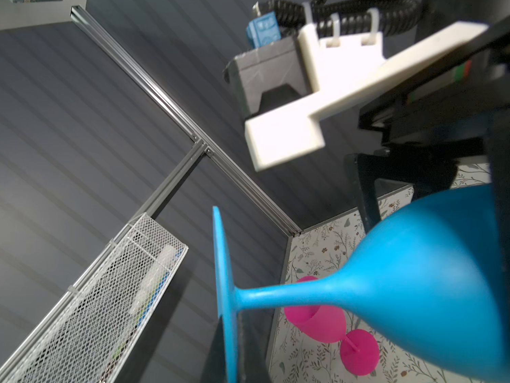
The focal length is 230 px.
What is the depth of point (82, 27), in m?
0.658
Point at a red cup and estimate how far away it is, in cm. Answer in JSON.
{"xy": [319, 321], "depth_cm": 35.8}
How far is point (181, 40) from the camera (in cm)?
61.6
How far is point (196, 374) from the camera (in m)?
0.487
